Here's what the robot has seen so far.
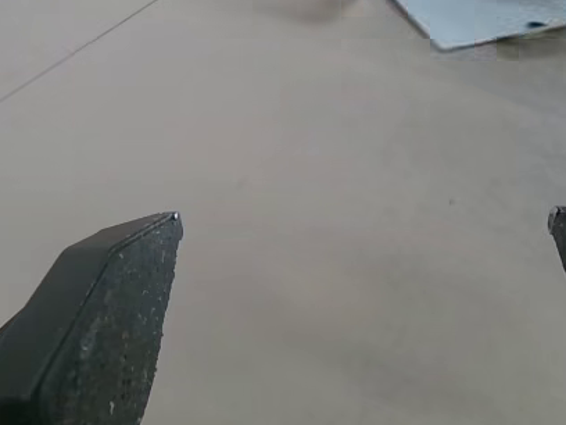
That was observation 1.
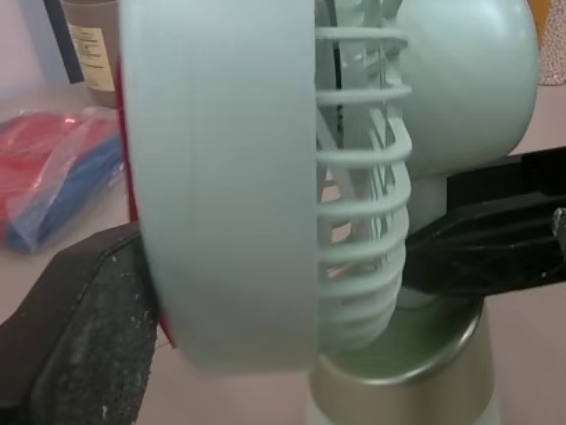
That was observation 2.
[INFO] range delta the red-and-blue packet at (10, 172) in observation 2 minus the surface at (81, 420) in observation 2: 32.0 centimeters
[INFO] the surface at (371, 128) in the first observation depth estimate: 24.9 centimeters
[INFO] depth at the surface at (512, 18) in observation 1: 32.8 centimeters
